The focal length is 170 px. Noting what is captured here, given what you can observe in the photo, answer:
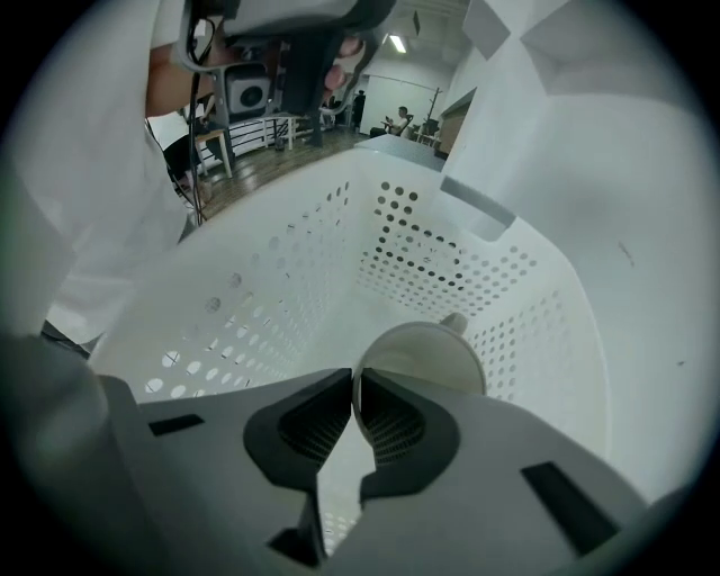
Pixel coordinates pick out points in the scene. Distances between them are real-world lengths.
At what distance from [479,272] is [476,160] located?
0.649m

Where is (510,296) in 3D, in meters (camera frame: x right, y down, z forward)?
(0.187, 0.013, 0.170)

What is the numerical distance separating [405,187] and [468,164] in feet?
2.145

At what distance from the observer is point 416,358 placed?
0.417 feet

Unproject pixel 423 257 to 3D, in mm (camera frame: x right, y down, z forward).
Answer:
(78, -36, 197)

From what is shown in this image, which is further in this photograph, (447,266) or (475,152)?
(475,152)

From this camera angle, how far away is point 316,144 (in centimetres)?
299.0

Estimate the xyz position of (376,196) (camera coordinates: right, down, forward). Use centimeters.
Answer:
(1.8, -9.7, 17.0)

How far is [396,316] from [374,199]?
17.4cm

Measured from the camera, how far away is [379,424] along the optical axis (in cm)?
8.2

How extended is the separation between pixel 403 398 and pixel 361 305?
0.198 meters

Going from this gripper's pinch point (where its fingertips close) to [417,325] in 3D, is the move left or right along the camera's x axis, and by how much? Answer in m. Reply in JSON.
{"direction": "right", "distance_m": 0.049}

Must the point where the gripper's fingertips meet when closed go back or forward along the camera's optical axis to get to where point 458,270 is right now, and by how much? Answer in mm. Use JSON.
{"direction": "forward", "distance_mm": 81}

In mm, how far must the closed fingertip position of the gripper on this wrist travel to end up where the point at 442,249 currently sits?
158

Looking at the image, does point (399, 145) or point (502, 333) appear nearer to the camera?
point (502, 333)

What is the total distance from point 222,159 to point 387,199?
3610 millimetres

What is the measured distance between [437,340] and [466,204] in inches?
5.14

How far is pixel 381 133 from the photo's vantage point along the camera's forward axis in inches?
124.98

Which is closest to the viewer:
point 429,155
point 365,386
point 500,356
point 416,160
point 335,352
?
point 365,386

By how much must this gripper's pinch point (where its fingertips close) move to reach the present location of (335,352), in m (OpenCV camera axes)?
(-0.026, 0.042, 0.124)

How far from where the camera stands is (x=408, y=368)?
0.129 meters

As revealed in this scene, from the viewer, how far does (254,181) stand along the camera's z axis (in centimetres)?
192.4

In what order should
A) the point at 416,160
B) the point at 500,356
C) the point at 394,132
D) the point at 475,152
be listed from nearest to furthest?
the point at 500,356 < the point at 475,152 < the point at 416,160 < the point at 394,132

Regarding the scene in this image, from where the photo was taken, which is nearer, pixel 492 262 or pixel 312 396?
pixel 312 396

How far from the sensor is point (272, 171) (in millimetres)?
2136

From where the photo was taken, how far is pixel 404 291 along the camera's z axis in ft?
0.817

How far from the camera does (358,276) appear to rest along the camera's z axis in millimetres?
267
